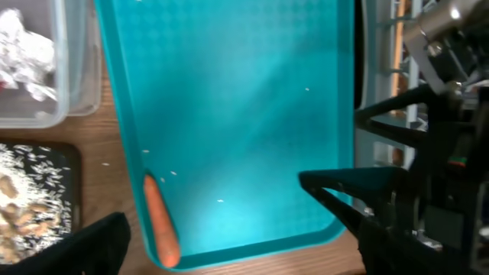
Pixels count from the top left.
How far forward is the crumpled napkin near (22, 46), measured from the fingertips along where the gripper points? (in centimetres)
19.5
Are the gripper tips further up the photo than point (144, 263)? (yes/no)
Yes.
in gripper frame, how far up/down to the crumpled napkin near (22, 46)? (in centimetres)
up by 4.6
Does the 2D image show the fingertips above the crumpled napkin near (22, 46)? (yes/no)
No.
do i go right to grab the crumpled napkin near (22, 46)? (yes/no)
No.
